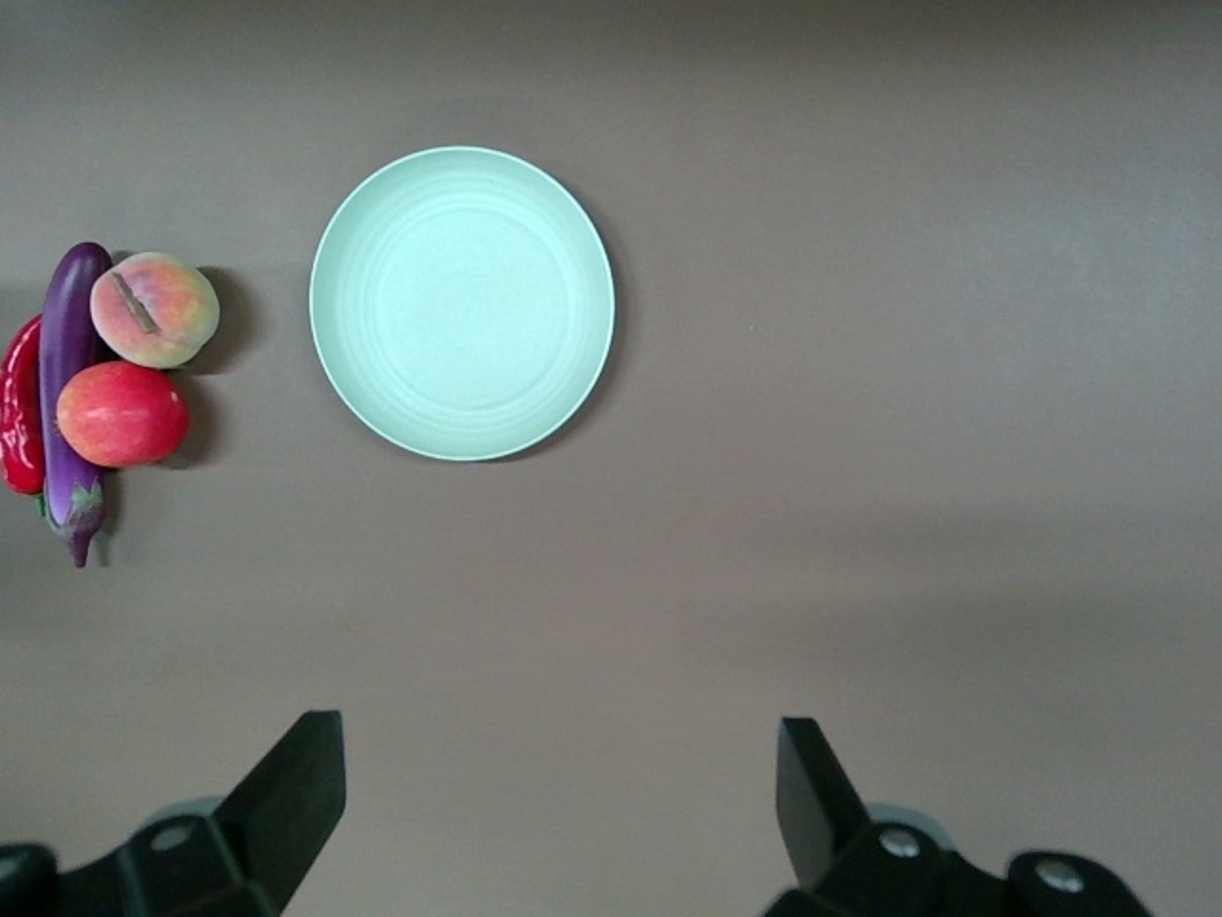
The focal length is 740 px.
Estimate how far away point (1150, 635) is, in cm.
55.9
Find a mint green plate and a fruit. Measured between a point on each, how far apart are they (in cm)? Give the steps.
Mint green plate: at (464, 295), depth ≈ 56.1 cm
Fruit: at (155, 306), depth ≈ 51.2 cm
Offset across the image ≈ 20.8 cm
Depth offset = 56.1 - 51.2 = 4.9 cm
Total distance = √(offset across the image² + depth offset²) = √(20.8² + 4.9²) = 21.4 cm
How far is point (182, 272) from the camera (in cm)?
52.3
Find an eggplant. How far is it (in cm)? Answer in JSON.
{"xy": [69, 348], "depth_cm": 54.3}
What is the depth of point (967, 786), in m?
0.579
